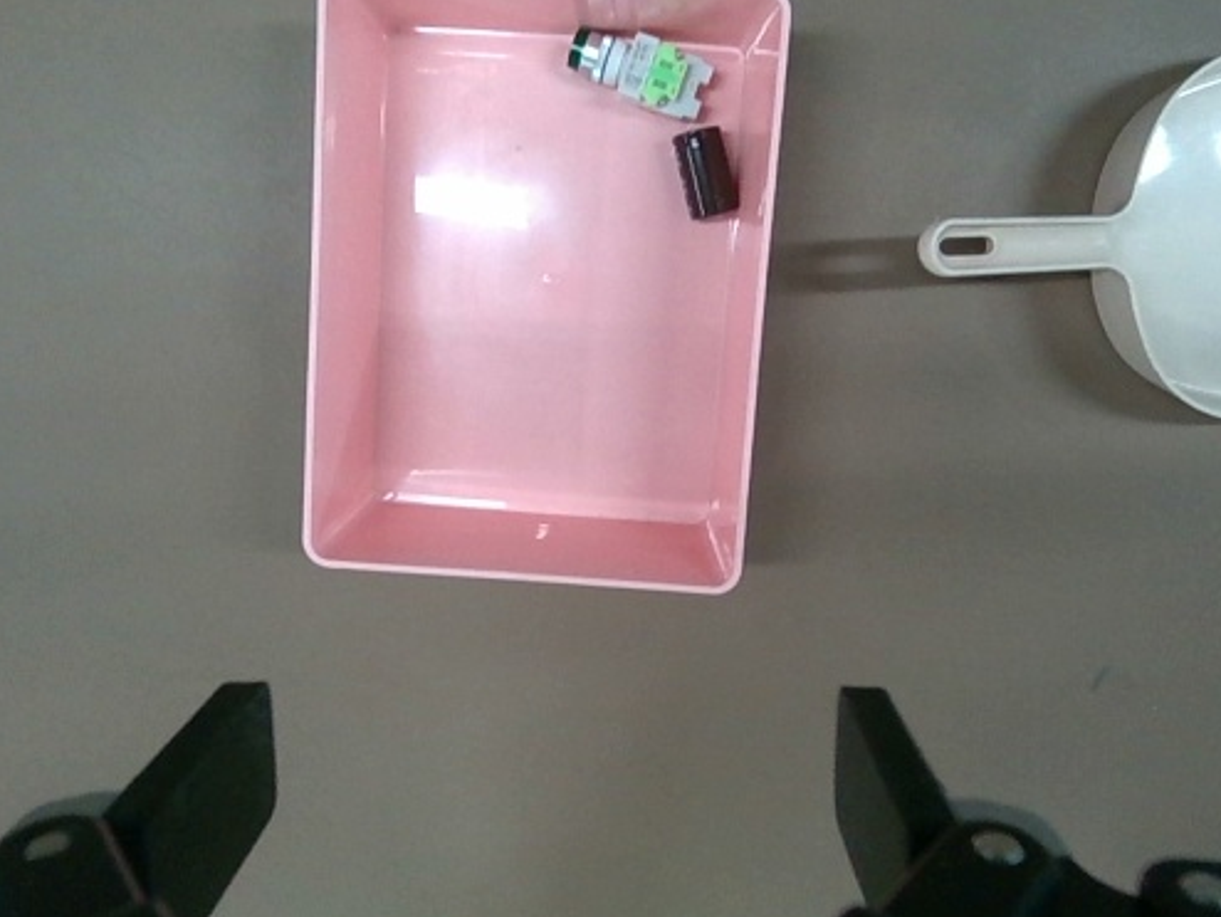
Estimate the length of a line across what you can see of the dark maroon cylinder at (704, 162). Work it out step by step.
Real size ≈ 5.2 cm
Edges: (697, 130), (717, 217)
Apparent size = √((717 − 697)² + (217 − 130)²) = 89 px
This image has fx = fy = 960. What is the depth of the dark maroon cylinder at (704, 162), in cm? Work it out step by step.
Distance = focal length × real size / apparent size = 960 × 5.2 / 89 = 56.1 cm
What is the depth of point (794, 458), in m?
0.614
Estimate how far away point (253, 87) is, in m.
0.586
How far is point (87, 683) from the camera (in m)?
0.635
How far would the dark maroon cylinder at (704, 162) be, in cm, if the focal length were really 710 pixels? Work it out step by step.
Distance = focal length × real size / apparent size = 710 × 5.2 / 89 = 41.5 cm
